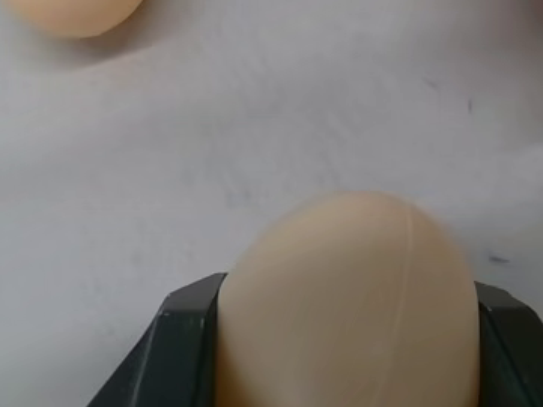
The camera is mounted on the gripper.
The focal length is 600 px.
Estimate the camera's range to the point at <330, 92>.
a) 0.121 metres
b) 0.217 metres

a)

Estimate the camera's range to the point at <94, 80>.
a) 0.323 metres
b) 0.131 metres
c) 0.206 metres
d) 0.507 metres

b)

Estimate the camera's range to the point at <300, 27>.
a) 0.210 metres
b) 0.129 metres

b)

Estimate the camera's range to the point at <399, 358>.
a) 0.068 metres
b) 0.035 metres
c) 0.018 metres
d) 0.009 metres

a)

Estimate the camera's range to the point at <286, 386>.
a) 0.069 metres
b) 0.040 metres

a)

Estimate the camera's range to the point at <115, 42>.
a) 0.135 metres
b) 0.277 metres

a)

